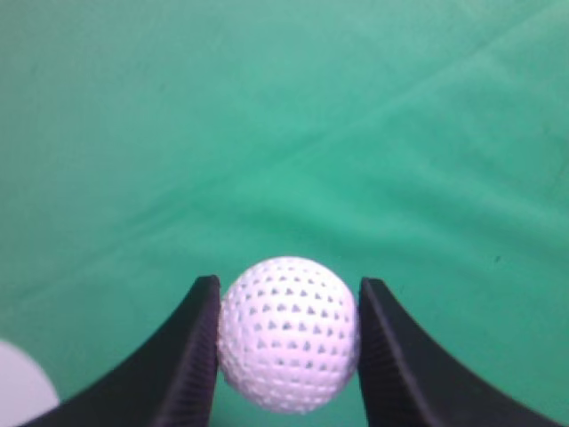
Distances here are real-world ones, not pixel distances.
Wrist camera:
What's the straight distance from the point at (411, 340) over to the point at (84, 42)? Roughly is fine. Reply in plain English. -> Going straight from the point at (411, 340) to the point at (84, 42) covers 23 cm.
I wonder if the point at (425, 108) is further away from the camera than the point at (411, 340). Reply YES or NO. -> YES
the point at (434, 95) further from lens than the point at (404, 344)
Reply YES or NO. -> YES
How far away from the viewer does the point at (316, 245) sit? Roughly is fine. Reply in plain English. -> In this image, the depth of the point at (316, 245) is roughly 24 cm.
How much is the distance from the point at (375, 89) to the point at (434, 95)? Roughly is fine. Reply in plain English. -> The direct distance between the point at (375, 89) and the point at (434, 95) works out to 3 cm.
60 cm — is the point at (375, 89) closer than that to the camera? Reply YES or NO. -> YES
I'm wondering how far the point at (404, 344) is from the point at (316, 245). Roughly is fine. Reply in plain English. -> The point at (316, 245) and the point at (404, 344) sit about 15 cm from each other.
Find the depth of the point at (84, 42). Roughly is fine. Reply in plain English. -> The photo places the point at (84, 42) at a depth of 24 cm.
